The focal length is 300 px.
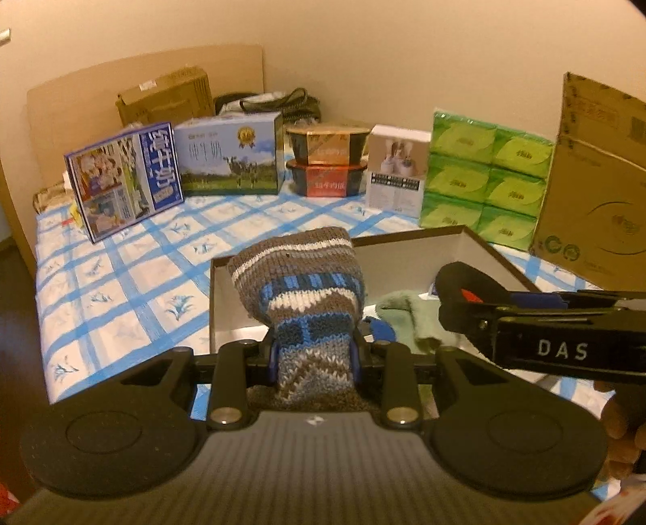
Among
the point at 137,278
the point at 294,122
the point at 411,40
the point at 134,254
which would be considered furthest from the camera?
the point at 294,122

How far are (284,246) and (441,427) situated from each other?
132 millimetres

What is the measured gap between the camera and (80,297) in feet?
1.369

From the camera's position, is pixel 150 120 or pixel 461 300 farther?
pixel 150 120

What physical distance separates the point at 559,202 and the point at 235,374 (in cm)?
64.4

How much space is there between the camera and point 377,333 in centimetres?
31.5

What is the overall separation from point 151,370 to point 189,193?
777mm

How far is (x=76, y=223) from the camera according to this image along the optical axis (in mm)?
660

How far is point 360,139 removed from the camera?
0.664 m

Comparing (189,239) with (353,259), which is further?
(189,239)

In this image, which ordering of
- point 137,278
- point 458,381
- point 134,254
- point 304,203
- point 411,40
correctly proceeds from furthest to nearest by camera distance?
point 411,40
point 304,203
point 134,254
point 137,278
point 458,381

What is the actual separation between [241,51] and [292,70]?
0.333 m

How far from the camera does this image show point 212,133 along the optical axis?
68.2 cm

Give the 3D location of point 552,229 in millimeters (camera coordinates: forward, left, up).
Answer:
(480, -492, 54)

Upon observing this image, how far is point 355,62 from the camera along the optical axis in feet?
3.848

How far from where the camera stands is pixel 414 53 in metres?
0.975

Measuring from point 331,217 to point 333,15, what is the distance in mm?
1164

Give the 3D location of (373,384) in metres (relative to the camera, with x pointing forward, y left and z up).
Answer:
(0.099, -0.021, -0.046)

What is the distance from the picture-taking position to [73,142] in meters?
0.936

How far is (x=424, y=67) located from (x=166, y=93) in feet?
3.540

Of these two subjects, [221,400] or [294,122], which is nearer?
[221,400]

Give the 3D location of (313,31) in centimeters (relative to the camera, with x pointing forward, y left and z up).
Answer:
(122.7, 1.2, 114.3)

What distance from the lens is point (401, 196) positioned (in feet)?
2.123
